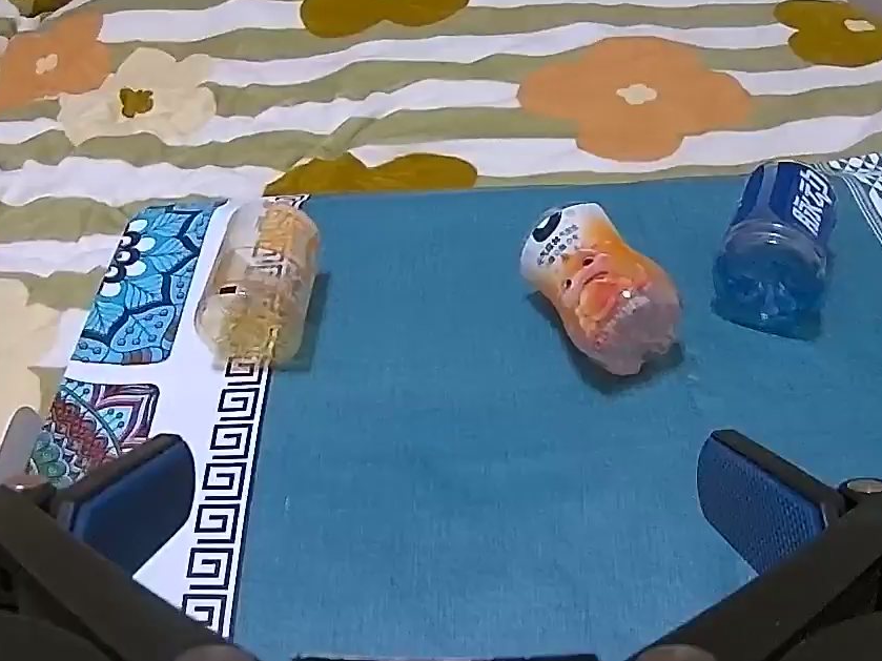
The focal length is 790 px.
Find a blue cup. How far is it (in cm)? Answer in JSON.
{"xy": [775, 249], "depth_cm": 38.9}
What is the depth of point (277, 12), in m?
1.18
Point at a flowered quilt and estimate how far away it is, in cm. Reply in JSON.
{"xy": [356, 60], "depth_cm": 105.9}
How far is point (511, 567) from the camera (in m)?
0.33
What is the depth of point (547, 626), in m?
0.31
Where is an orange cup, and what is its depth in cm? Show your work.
Position in the image: (601, 286)
Edges: (535, 225), (665, 354)
Size in the image = sqrt((665 - 535)^2 + (354 - 225)^2) = 183 px
Real size ≈ 9.7 cm
Depth = focal length * real size / size in the image = 790 * 9.7 / 183 = 41.9 cm
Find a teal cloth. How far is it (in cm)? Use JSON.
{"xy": [462, 480], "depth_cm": 36.9}
